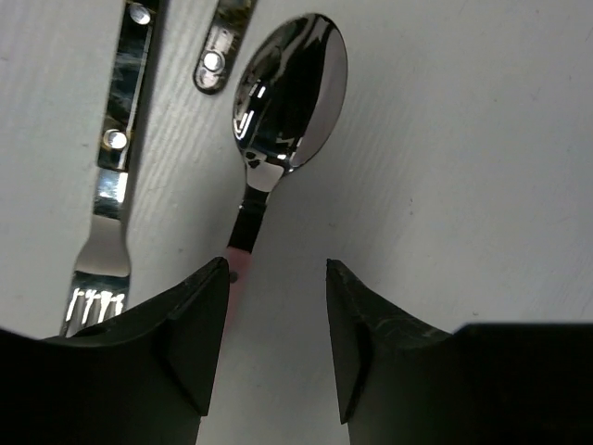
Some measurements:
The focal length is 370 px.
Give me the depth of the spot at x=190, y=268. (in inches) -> 6.6 inches
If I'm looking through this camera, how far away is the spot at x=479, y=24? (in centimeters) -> 15.9 centimeters
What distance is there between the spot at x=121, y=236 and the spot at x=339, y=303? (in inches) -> 4.1 inches
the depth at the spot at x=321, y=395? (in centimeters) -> 19.6 centimeters
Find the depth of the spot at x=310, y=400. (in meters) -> 0.196 meters
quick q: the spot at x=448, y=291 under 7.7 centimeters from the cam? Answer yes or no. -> no
